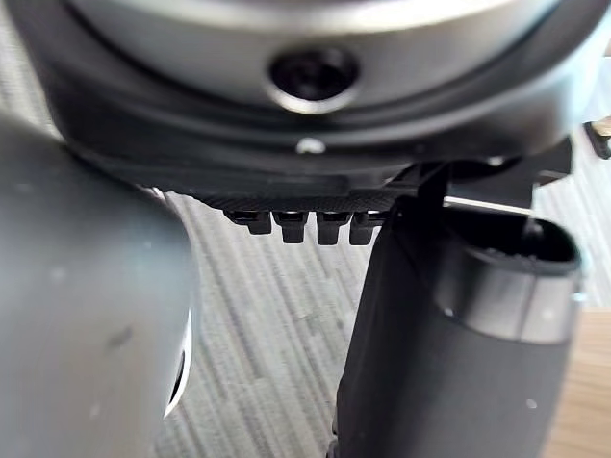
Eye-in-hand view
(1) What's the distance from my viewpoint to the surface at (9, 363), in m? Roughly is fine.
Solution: Approximately 0.05 m
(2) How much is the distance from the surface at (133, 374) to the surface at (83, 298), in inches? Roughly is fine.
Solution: Approximately 1 in
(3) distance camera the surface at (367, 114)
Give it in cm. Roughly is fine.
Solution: Approximately 4 cm
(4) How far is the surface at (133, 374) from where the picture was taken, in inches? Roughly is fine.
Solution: Approximately 3 in
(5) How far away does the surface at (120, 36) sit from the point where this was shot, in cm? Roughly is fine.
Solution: Approximately 4 cm
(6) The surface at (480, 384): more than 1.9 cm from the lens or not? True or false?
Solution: True
